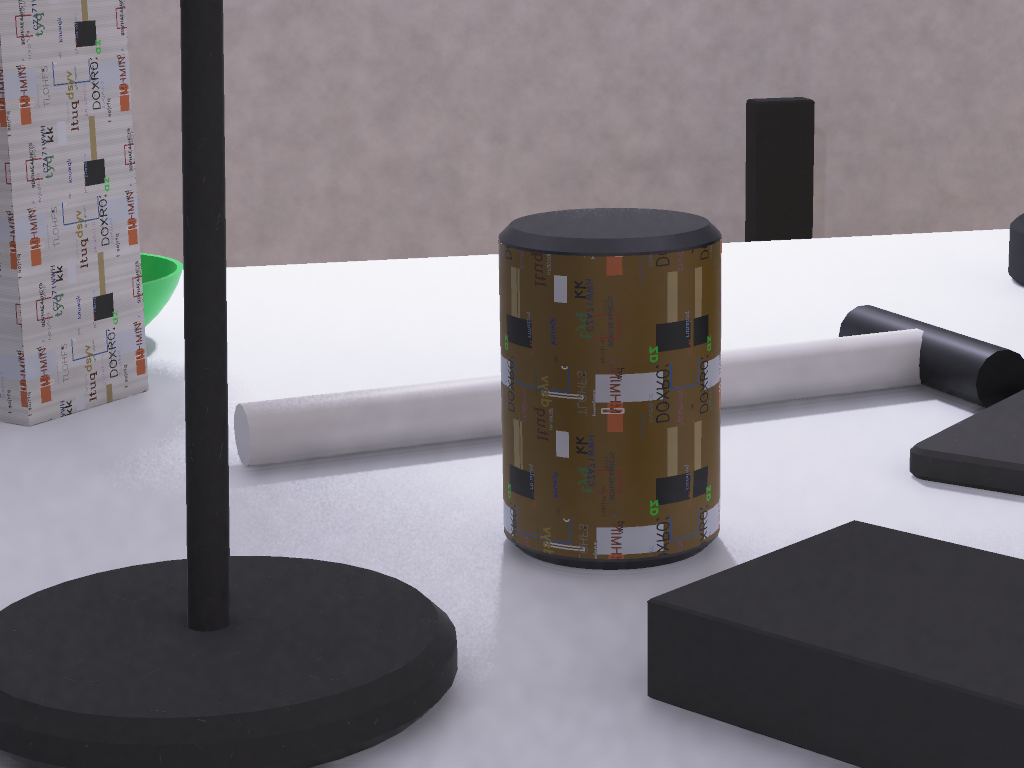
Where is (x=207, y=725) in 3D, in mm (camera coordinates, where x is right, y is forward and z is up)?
(-76, 509, -85)

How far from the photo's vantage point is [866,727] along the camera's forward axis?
1.681 feet

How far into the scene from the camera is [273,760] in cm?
51.2

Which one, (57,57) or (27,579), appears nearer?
(27,579)

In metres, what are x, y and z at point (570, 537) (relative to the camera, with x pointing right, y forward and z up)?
(0.019, 0.669, -0.050)

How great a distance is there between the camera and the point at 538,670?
58.6cm

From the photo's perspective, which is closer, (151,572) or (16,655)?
(16,655)

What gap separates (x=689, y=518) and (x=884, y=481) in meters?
0.125

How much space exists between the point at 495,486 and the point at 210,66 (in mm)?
249

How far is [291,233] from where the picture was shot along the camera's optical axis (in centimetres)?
403.6

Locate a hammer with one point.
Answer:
(744,383)

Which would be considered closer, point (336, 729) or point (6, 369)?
point (336, 729)

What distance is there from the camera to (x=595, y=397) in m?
0.655

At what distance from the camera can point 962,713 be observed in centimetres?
49.1

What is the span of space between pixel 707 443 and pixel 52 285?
1.091 feet

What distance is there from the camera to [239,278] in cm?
120.9

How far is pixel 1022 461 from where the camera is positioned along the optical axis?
0.747 metres

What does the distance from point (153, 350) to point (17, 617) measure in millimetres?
443
